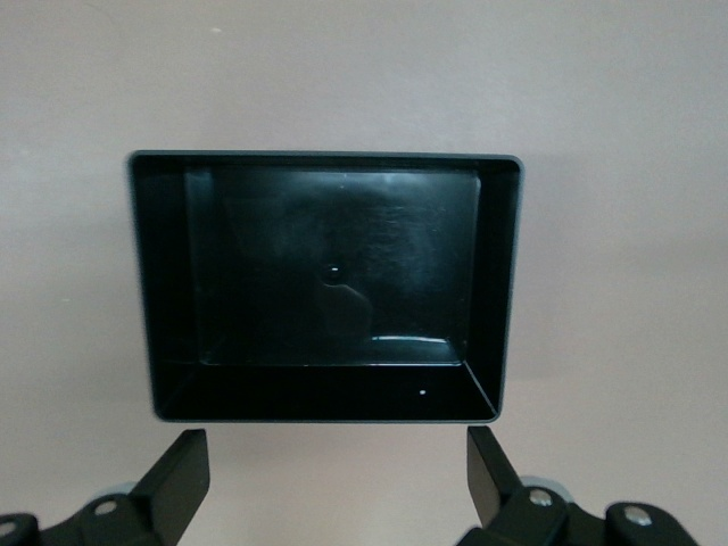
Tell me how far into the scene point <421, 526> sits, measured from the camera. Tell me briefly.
I'd say 54.8 cm.
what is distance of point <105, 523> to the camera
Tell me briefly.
I'd estimate 9.7 cm.
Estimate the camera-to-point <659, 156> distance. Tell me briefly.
44.7 cm from the camera.
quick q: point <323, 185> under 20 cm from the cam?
no
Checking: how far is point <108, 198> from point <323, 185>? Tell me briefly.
Best guess: 22.4 cm.
